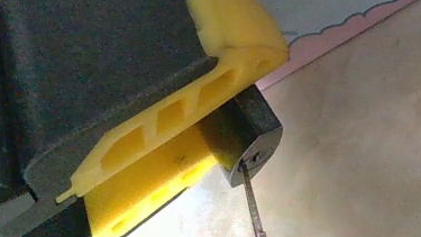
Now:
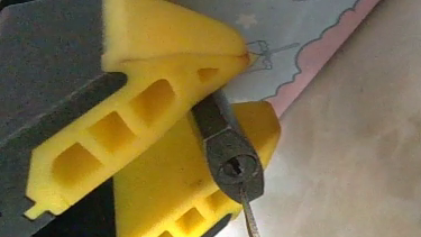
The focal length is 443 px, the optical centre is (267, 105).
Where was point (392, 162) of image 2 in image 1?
out of view
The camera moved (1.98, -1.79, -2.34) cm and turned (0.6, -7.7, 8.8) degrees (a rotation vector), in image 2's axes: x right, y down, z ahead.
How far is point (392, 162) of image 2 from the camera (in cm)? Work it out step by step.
In image 1: out of view, so can't triangulate
Depth by eye ≈ 12.4 cm
